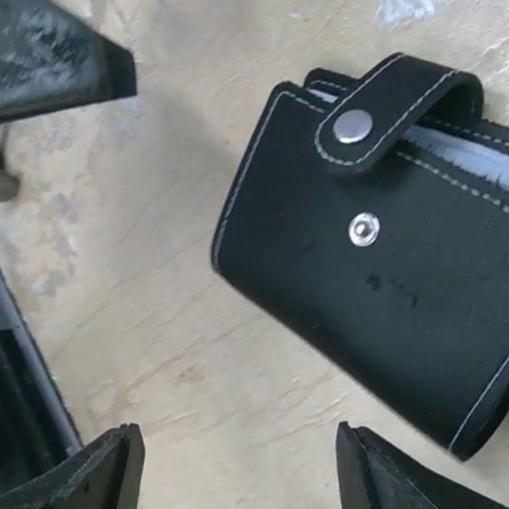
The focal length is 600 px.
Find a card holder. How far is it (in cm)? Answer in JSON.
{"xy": [416, 263], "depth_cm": 15.3}
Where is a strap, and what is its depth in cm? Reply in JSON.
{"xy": [412, 88], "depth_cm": 14.8}
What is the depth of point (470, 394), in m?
0.145
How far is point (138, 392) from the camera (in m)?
0.276
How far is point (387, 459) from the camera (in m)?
0.112
